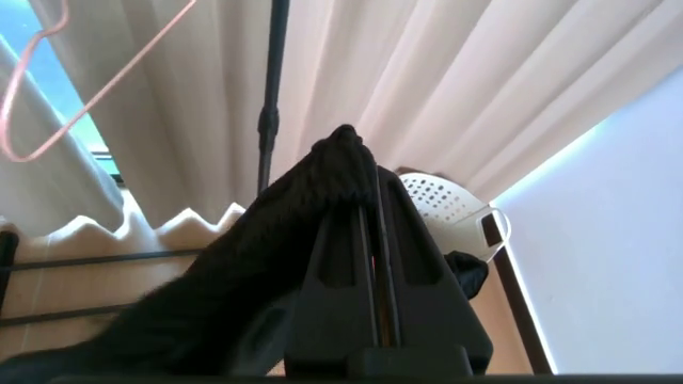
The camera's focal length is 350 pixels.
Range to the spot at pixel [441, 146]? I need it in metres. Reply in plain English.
About 1.084 m from the camera.

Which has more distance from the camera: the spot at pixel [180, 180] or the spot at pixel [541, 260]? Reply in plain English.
the spot at pixel [541, 260]

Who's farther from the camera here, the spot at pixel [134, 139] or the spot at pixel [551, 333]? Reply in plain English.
The spot at pixel [551, 333].

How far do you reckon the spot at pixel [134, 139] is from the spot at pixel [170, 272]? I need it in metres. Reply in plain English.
Roughly 0.543 m in a straight line.

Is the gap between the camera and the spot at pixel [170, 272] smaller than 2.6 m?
Yes

